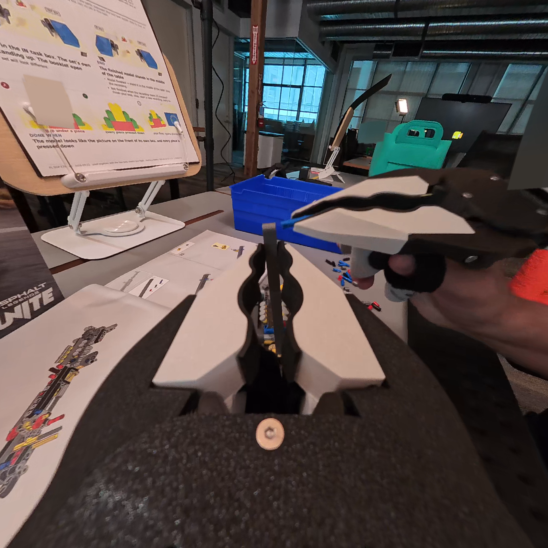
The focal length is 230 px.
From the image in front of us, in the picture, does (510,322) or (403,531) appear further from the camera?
(510,322)

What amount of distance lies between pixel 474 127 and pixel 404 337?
6.89m

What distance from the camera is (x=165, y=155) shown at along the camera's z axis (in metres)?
0.45

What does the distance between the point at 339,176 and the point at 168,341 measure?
156.0 centimetres

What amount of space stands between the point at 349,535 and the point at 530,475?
0.846 feet

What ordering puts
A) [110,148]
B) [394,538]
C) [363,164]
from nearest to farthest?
[394,538] < [110,148] < [363,164]

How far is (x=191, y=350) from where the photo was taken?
72 millimetres

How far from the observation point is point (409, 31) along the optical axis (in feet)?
14.26

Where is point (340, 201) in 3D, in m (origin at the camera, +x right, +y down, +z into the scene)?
(0.042, -0.046, 0.146)

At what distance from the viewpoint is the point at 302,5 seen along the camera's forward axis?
4.20 m

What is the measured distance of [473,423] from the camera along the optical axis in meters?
0.21

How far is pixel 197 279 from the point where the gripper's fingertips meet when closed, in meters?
0.25

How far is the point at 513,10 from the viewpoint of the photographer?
11.677 feet

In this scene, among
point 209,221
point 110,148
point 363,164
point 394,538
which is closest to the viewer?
point 394,538

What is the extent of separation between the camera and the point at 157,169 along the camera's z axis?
41.6cm

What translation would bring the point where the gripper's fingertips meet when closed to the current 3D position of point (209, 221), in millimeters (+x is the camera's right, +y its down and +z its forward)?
(-168, -121, 446)

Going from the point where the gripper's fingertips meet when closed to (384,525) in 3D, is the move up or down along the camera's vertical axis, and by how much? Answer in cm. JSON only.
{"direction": "down", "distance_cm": 5.6}

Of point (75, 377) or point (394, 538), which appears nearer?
point (394, 538)

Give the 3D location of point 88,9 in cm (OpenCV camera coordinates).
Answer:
(-28.0, -40.0, 34.7)

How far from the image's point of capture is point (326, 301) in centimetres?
9.3

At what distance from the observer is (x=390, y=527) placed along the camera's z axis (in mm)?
38

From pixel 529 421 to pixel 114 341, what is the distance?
1.810 ft

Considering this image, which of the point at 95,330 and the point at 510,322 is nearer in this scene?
the point at 510,322

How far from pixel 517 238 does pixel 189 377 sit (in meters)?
0.18

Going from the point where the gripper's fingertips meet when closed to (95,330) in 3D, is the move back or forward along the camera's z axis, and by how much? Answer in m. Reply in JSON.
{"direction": "forward", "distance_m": 0.105}

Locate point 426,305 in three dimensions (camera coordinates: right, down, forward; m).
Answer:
(0.146, 0.030, 0.221)

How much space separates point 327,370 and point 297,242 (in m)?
0.48
